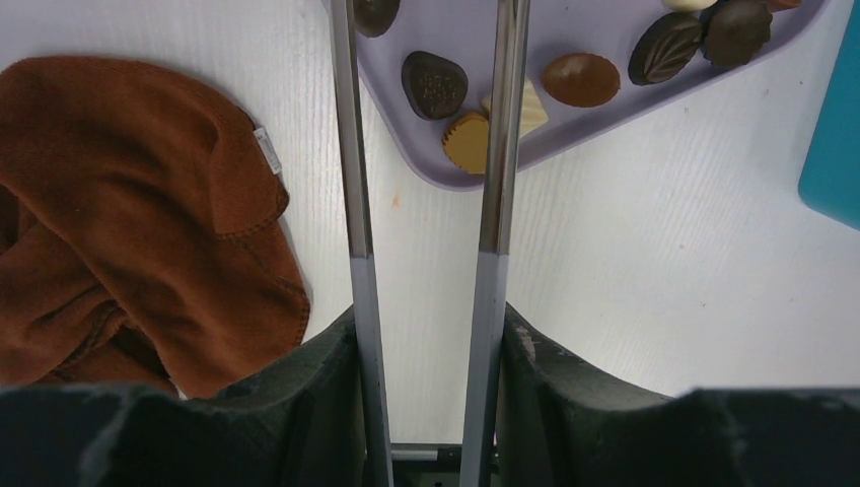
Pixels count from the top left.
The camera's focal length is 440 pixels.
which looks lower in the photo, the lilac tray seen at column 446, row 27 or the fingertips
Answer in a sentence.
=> The fingertips are lower in the photo.
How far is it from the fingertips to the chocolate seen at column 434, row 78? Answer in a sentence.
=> The chocolate seen at column 434, row 78 sits 11.1 cm from the gripper's fingertips.
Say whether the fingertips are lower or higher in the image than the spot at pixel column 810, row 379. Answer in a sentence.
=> In the image, the fingertips appear higher than the spot at pixel column 810, row 379.
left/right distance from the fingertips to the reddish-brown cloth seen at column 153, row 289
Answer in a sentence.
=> Measured sideways from the fingers, the position of the reddish-brown cloth is 14.6 cm left.
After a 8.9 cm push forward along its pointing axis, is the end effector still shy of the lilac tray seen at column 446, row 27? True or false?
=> True.
